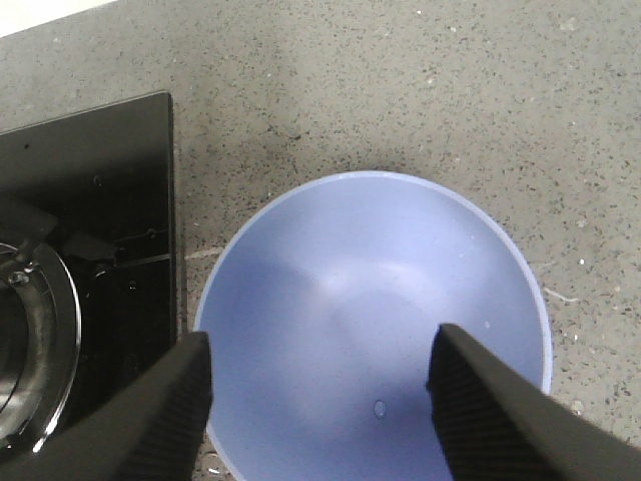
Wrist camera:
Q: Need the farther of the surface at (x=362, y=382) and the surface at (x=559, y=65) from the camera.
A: Given the surface at (x=362, y=382) and the surface at (x=559, y=65), the farther one from the lens is the surface at (x=559, y=65).
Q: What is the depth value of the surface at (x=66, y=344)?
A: The depth of the surface at (x=66, y=344) is 303 millimeters.
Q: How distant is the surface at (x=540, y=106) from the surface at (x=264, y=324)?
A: The surface at (x=264, y=324) and the surface at (x=540, y=106) are 207 millimeters apart.
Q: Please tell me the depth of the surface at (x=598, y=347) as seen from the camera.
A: Along the camera's viewing axis, the surface at (x=598, y=347) is 248 millimeters out.
